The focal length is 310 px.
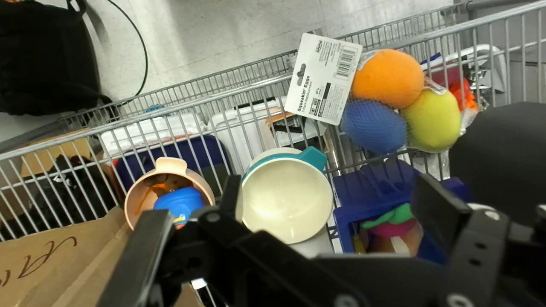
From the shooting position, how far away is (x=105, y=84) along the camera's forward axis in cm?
111.0

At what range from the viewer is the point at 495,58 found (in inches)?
33.46

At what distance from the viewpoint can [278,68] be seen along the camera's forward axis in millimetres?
1013

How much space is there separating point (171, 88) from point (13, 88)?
450 mm

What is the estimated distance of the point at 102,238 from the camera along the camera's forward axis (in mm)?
408

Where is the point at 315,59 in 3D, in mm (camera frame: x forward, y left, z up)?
(392, -53, 118)

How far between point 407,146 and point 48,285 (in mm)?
442

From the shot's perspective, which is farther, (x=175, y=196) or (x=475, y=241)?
(x=175, y=196)

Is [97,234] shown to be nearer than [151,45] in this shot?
Yes

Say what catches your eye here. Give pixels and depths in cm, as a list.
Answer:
- pot [137,191]: 42.3 cm
- bottle [181,201]: 39.6 cm

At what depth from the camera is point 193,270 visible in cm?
11.5

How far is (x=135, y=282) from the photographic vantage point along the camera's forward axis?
0.083 m

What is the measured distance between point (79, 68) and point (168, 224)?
1053mm

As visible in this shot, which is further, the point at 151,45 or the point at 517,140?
the point at 151,45

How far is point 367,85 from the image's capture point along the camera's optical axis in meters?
0.374

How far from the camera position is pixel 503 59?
2.761ft

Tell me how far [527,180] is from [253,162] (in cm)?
30.1

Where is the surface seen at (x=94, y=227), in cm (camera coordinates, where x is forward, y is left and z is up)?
(40.6, 23.0, -9.7)
